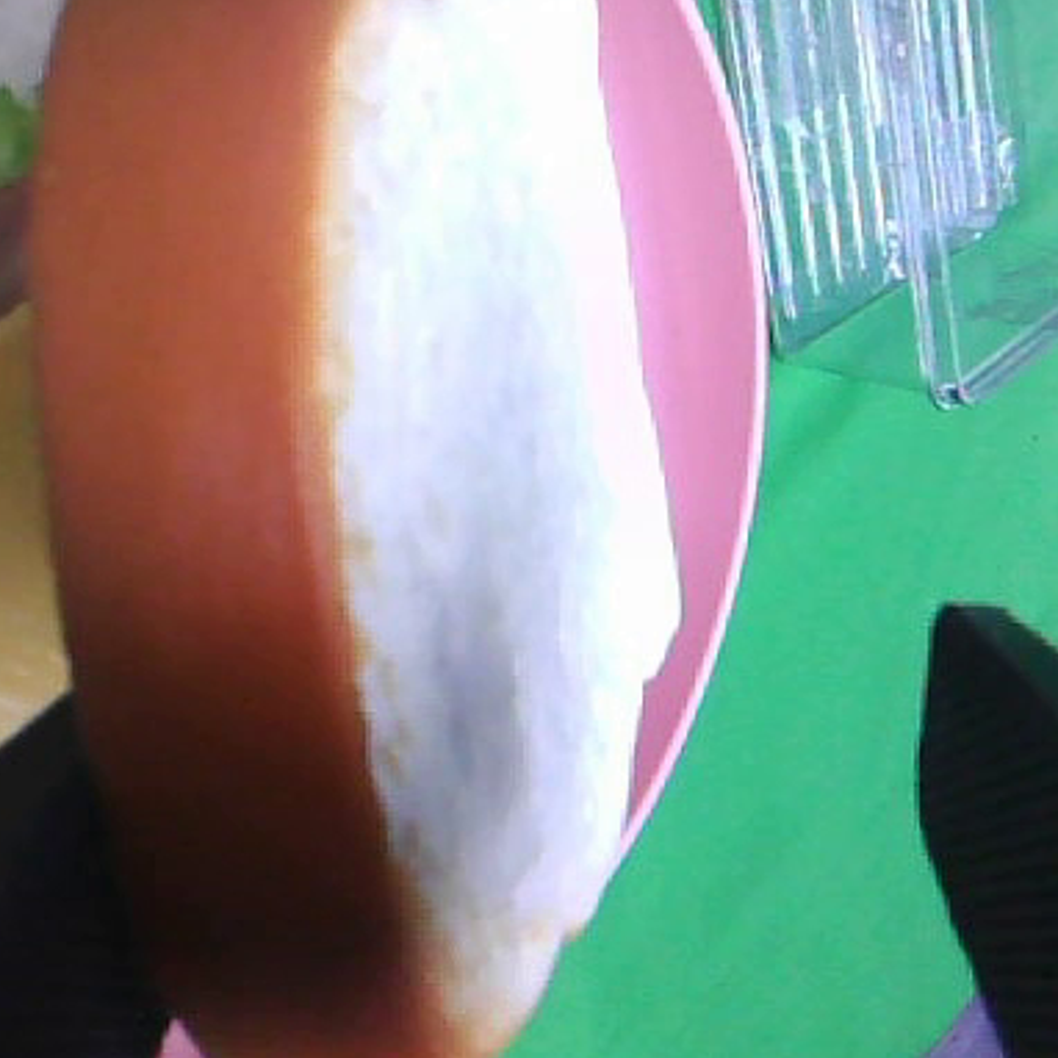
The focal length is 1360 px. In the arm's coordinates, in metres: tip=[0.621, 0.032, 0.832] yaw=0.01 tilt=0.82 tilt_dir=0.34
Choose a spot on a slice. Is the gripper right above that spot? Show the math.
Slice: at (383, 522)
Where the gripper would land: (30, 500)
Error right in the image ≈ -0.036 m, after correcting for the viewing angle (in raw pixels, the point is right of the landing spot)
Error up in the image ≈ 0.026 m
Image right, in the arm's axes = (cos(yaw), sin(yaw)) = (cos(0.01), sin(0.01)) = (1.000, 0.010)
Image up, in the arm's axes = (-sin(yaw), cos(yaw)) = (-0.010, 1.000)
Move = error right · image right + error up · image up = -0.036 · (1.000, 0.010) + 0.026 · (-0.010, 1.000) = (-0.036, 0.026) m
Goal = tip + move = (0.621, 0.032) + (-0.036, 0.026) = (0.585, 0.058) m
Distance to move = √((-0.036)² + 0.026²) = 0.044 m
Lined up (within 0.02 m)? 0.044 ≥ 0.02, so no
